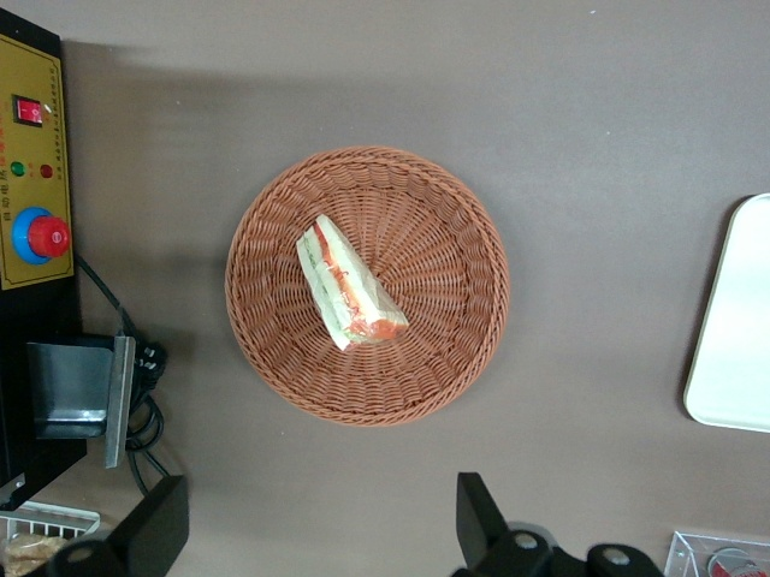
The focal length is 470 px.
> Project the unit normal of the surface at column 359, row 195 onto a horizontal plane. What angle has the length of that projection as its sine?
about 17°
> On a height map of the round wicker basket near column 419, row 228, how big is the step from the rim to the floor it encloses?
about 4.1 cm
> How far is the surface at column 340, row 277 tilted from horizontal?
about 36°
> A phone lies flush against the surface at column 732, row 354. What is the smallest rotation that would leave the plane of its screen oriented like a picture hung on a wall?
about 90°
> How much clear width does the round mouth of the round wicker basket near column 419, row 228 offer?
about 27.4 cm
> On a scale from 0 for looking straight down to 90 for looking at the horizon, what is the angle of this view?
about 9°
